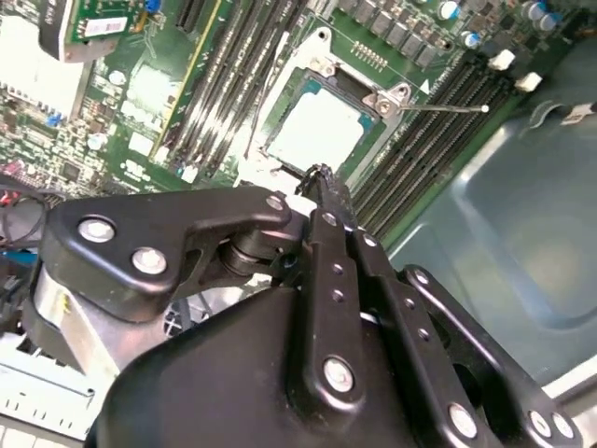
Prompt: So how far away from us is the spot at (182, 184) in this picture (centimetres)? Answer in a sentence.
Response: Its depth is about 25.7 centimetres.

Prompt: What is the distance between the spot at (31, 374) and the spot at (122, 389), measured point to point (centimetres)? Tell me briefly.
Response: approx 25.6 centimetres

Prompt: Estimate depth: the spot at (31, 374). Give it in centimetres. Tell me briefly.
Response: 24.4 centimetres.

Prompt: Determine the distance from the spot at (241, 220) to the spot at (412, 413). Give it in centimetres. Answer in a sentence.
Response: I get 6.2 centimetres.

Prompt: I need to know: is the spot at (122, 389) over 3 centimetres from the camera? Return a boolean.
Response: True

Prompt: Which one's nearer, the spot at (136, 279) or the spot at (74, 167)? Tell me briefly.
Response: The spot at (136, 279), by the look of it.

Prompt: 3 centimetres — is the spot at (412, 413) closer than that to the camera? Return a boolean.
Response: False

